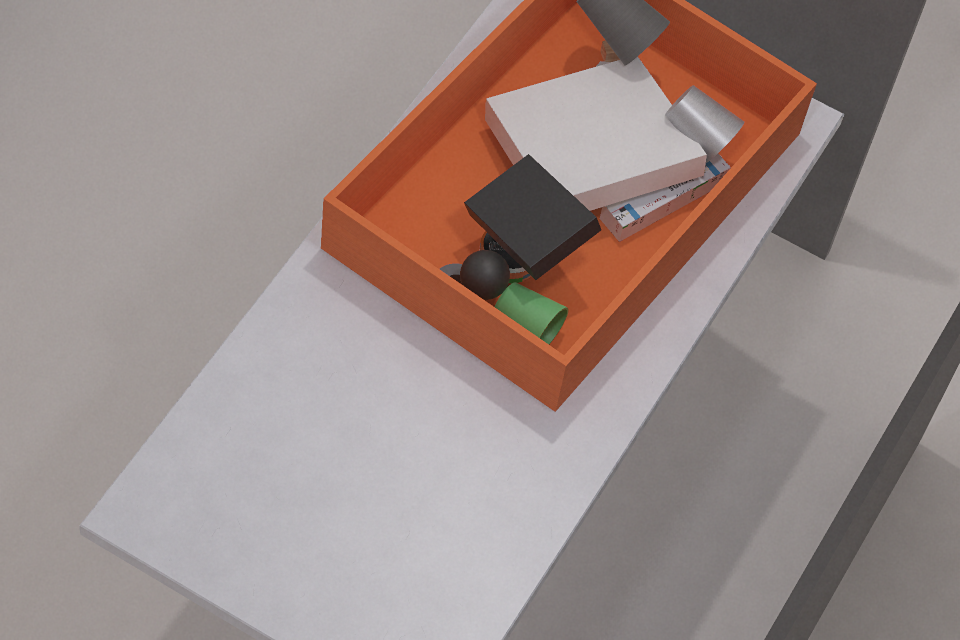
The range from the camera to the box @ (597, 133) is 3.28 m.
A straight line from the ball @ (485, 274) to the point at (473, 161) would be 0.27 m long.
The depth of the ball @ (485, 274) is 3.12 m.
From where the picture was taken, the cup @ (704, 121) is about 3.26 m away.
